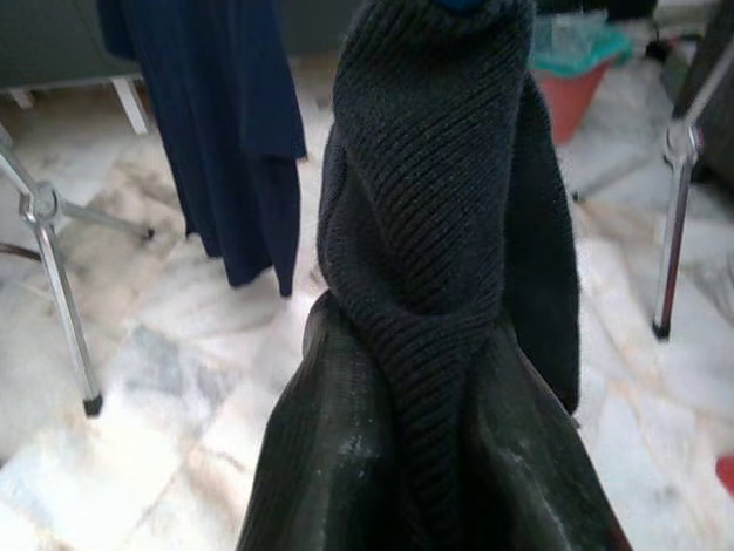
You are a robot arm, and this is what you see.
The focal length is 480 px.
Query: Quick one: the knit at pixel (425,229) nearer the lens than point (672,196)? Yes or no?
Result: yes
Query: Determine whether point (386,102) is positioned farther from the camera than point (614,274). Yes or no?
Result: no
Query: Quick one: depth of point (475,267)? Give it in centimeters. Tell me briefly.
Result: 6.5 centimeters from the camera.
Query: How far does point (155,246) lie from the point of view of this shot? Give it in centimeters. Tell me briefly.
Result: Close to 112.1 centimeters.
